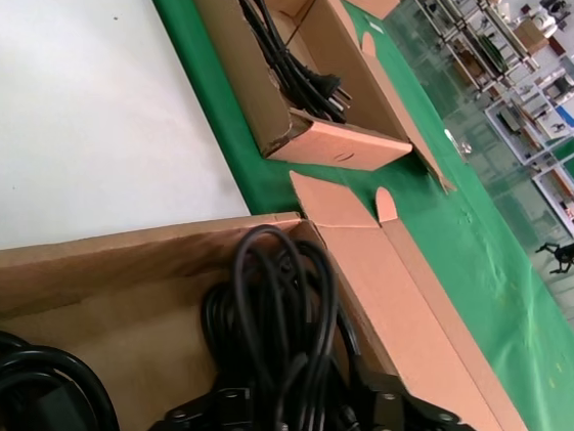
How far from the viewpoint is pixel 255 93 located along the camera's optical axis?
12.73 inches

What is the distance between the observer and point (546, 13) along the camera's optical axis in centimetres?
376.3

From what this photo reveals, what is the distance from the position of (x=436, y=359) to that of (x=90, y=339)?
10.24 inches

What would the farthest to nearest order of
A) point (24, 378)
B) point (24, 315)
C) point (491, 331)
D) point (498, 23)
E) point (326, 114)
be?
point (498, 23) > point (491, 331) > point (326, 114) > point (24, 315) > point (24, 378)

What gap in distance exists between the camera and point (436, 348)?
13.03 inches

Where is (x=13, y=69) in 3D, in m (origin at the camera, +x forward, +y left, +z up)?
(0.224, 0.152, 0.081)

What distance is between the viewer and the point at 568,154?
3.604 m

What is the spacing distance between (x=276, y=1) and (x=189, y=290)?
0.385 meters

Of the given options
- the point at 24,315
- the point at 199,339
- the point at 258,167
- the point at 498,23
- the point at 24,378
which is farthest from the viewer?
the point at 498,23

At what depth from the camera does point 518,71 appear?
3894 mm

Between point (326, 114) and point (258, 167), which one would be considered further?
point (326, 114)

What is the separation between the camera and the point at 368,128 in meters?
0.455

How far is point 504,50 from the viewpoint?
12.652ft

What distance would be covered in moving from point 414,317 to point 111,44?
315mm

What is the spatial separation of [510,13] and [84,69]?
4.912m

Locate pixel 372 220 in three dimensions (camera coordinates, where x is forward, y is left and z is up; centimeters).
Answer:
(38.3, -8.2, -0.5)

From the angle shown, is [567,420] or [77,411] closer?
[77,411]

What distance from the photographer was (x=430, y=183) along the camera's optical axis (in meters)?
0.569

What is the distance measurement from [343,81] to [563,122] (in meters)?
4.149

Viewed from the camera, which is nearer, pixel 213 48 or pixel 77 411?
pixel 77 411

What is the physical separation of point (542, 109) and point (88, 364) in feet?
14.945

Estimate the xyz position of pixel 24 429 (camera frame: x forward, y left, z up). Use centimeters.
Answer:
(13.1, 8.7, -7.1)

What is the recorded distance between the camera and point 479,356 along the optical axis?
15.19 inches
